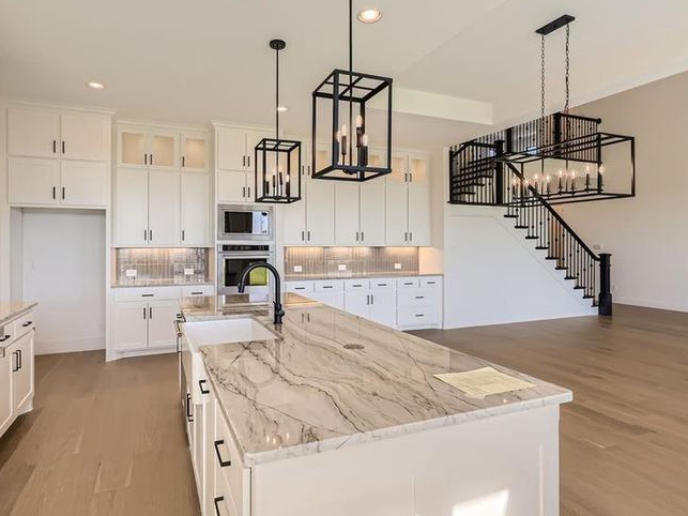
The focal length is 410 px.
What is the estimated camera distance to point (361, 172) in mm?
2124

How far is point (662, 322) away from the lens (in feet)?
24.2

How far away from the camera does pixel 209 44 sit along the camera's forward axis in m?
3.08

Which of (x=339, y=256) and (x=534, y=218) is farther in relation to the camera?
(x=534, y=218)

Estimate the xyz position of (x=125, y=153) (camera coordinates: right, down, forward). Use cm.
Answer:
(-280, -133, 489)

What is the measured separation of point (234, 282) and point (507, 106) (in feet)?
12.9

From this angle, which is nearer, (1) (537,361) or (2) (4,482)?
(2) (4,482)

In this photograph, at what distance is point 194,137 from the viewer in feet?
17.3

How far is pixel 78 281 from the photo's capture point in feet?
16.2

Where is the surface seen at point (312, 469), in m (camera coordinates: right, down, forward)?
(-0.09, 0.55, 1.08)

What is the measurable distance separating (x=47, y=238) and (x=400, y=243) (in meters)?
4.95

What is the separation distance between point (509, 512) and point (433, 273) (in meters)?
5.39

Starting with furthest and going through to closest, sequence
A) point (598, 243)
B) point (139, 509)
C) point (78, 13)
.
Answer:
point (598, 243) > point (78, 13) > point (139, 509)

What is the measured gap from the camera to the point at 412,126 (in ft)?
17.1

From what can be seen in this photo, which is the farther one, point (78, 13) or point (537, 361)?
point (537, 361)

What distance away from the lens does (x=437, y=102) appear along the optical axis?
475 cm

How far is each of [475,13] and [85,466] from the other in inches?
157

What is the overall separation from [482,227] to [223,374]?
6045mm

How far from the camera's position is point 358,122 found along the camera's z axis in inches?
79.5

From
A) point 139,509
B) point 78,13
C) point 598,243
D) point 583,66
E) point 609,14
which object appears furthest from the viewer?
point 598,243

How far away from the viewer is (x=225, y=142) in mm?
5122

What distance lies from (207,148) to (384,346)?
440 centimetres

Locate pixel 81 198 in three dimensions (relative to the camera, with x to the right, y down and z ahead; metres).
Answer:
(-3.06, -0.69, 4.43)
